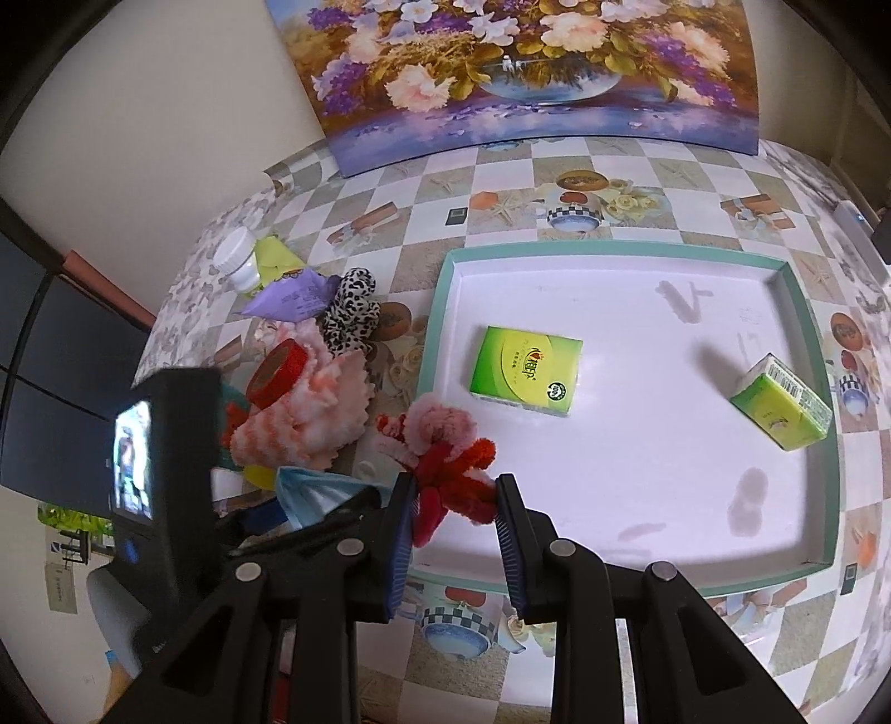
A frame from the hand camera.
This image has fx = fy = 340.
How long would a straight line from the purple packet at [298, 297] to the white tray at [654, 468] be in centimetres? No need to be exact.
29
Check whether the width of the green packet at [530, 370] is under 3 centimeters. Return a boolean.
false
how far away is the purple packet at [298, 297] from the camera in this shot
[centimetres] No need to be exact.
25
depth from camera for the blue cloth at [307, 493]
[centimetres] No need to be exact.
19
